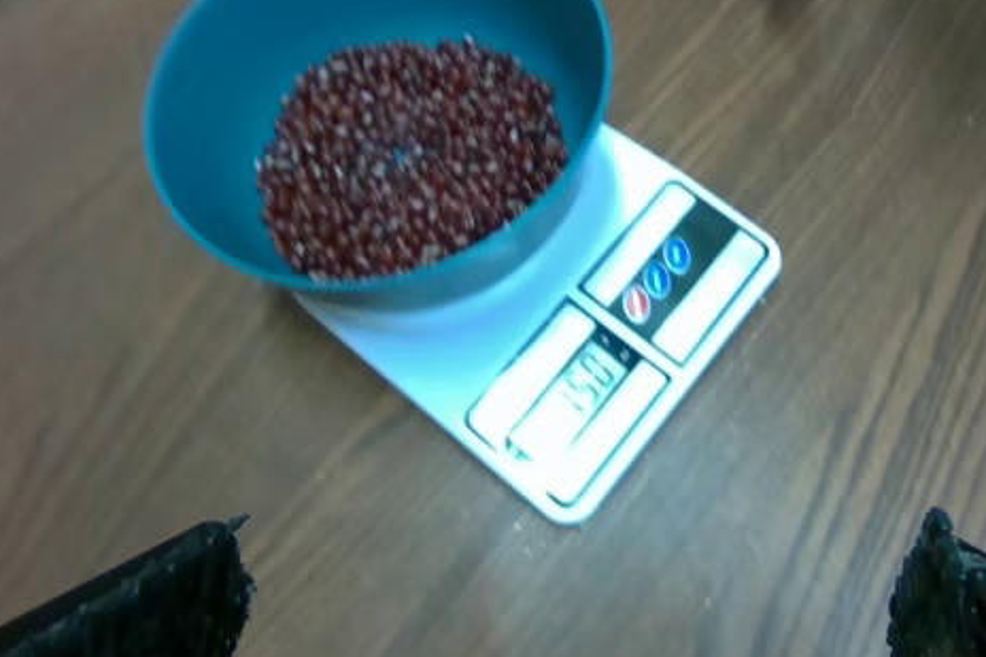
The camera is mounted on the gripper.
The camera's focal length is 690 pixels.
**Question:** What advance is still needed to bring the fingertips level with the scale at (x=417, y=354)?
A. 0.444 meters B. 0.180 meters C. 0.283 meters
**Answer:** B

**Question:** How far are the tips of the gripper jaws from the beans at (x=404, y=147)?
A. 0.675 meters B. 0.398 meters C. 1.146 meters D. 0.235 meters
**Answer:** D

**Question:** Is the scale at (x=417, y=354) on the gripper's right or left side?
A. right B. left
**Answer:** B

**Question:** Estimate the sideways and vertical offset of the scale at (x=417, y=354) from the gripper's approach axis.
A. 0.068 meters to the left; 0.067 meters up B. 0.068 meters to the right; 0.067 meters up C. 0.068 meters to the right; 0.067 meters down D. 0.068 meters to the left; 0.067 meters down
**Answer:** D

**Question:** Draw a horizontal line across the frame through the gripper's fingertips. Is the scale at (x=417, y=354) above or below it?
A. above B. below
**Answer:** A

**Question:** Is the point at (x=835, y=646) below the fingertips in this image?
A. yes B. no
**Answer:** A

